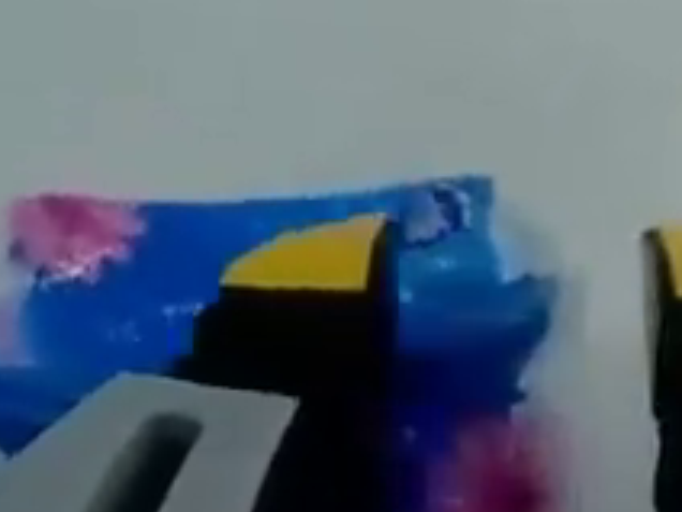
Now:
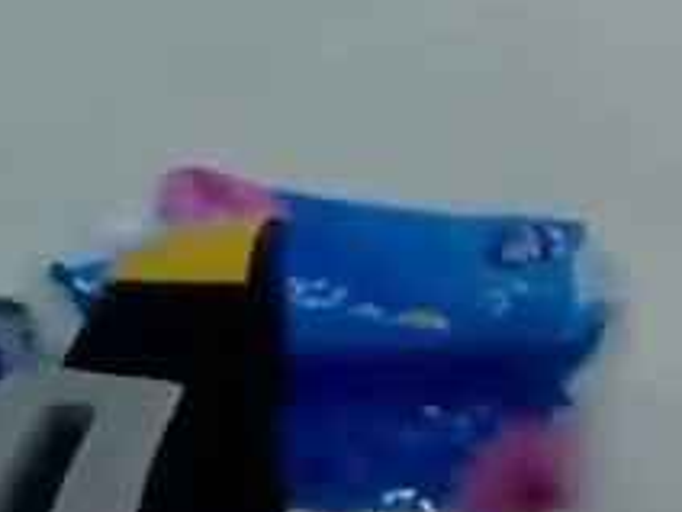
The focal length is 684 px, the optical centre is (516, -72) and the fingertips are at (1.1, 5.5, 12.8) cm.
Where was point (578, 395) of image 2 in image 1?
[532, 388]
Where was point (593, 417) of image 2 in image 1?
[562, 410]
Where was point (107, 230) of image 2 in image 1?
out of view
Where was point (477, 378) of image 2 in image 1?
[423, 382]
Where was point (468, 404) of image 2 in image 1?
[414, 414]
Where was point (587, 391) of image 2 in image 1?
[543, 382]
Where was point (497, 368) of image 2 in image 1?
[442, 369]
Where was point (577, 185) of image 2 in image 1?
[468, 139]
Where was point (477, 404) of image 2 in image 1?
[424, 412]
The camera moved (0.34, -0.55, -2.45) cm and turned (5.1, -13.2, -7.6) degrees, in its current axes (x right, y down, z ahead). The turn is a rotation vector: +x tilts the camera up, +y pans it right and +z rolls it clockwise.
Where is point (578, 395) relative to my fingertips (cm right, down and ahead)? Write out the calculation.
Match in image 1: (532, 388)
Lens distortion: too large to triangulate
Depth ≈ 14.9 cm
Right of the camera ≈ 1.6 cm
Down from the camera ≈ 12.3 cm
Offset = (right, down, depth) - fingertips = (1.6, 12.3, 14.9) - (1.1, 5.5, 12.8) = (0.5, 6.8, 2.1) cm
Between the fingers? no
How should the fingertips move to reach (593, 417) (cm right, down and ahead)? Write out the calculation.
Match in image 1: (562, 410)
Lens distortion: too large to triangulate
Depth ≈ 14.4 cm
Right of the camera ≈ 2.0 cm
Down from the camera ≈ 12.7 cm
Offset = (right, down, depth) - fingertips = (2.0, 12.7, 14.4) - (1.1, 5.5, 12.8) = (0.9, 7.2, 1.6) cm
Between the fingers? no
